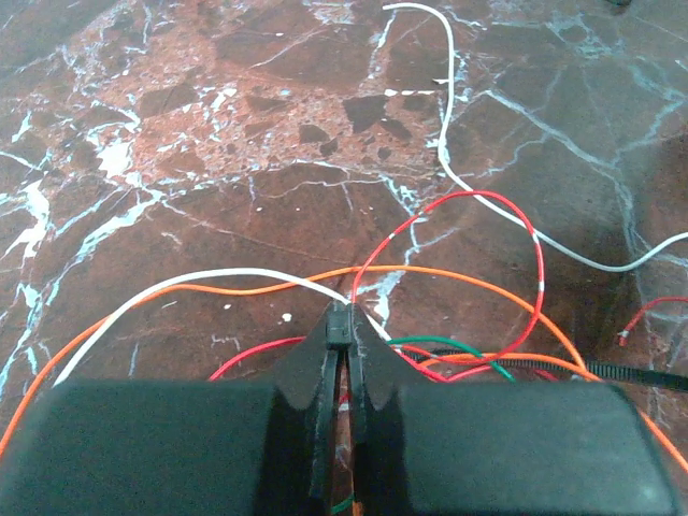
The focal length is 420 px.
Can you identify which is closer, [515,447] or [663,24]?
[515,447]

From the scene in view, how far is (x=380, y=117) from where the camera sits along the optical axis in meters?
0.222

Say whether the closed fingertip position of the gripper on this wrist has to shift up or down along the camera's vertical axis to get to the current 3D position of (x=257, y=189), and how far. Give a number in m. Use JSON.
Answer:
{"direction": "up", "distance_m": 0.051}

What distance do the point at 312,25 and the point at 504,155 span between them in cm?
14.6

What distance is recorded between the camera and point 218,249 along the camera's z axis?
181 mm

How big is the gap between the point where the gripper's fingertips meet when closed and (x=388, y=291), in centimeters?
3.4

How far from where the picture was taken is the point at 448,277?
177 millimetres

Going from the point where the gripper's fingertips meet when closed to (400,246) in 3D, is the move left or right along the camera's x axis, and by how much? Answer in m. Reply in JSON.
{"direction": "right", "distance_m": 0.030}

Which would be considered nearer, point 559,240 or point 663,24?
point 559,240

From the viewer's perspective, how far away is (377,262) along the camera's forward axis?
0.590 ft

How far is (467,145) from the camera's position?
0.213m

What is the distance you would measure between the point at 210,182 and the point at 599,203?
18.5 cm

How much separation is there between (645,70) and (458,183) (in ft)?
0.492

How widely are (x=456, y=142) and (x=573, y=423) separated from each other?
0.657 feet

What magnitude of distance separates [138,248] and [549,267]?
0.583 ft

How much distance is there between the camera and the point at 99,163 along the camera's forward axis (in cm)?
20.3

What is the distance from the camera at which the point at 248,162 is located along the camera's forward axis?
0.205 metres

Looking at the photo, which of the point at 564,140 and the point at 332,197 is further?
the point at 564,140

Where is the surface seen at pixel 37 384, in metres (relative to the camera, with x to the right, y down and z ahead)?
(-0.113, 0.046, 0.152)

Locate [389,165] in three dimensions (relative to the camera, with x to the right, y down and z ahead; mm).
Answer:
(22, -46, 206)

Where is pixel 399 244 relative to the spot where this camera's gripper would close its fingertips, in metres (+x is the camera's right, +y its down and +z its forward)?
(0.030, -0.024, 0.035)

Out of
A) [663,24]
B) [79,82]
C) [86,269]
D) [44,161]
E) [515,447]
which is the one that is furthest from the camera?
[663,24]

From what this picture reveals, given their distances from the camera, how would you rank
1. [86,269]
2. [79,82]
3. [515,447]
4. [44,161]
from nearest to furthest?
[515,447]
[86,269]
[44,161]
[79,82]

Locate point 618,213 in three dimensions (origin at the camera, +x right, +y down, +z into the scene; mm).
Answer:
(128, -21, 195)

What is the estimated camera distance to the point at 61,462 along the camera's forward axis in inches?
1.19

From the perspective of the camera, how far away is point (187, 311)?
16.8cm

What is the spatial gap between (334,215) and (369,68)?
0.105 metres
